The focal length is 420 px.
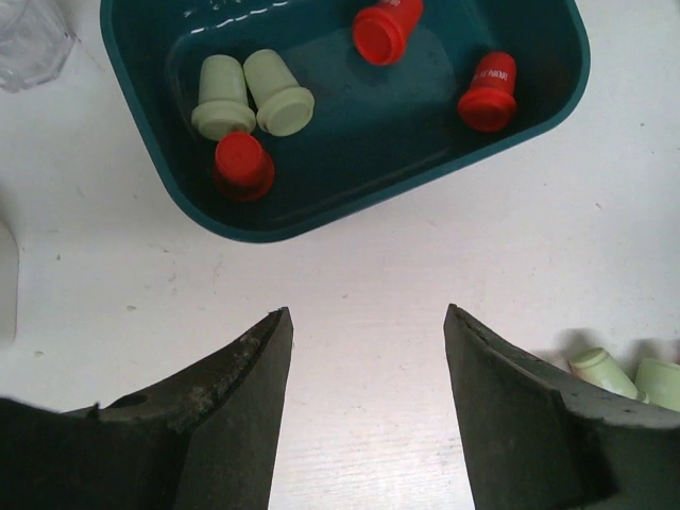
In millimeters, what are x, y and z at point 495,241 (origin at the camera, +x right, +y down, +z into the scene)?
(107, -10, 288)

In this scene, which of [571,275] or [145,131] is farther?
[571,275]

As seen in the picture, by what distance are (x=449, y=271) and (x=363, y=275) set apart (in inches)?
2.34

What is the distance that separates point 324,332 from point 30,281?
0.589 ft

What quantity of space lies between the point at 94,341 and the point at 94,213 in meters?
0.078

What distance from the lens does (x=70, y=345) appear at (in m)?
0.247

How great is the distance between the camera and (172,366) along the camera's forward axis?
254 millimetres

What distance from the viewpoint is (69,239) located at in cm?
25.0

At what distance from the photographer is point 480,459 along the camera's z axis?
0.104 meters

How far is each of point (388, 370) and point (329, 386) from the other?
0.040m

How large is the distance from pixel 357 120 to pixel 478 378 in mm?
211

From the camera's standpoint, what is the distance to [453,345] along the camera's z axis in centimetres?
13.1

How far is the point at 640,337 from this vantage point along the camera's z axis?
0.982 feet

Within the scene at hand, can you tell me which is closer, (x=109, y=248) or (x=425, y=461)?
(x=109, y=248)

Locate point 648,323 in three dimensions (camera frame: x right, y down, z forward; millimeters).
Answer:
(225, 49, 301)

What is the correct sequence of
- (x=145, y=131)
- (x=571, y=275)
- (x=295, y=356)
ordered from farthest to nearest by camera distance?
(x=571, y=275)
(x=295, y=356)
(x=145, y=131)

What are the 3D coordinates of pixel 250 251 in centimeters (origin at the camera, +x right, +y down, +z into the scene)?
(-5.8, -0.3, 26.5)

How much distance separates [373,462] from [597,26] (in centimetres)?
35.4

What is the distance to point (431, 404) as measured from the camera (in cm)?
27.5

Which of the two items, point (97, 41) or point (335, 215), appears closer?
point (335, 215)

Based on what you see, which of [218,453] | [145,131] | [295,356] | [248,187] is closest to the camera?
[218,453]

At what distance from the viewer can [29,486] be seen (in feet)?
0.122

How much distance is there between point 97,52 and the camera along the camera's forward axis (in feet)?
0.846
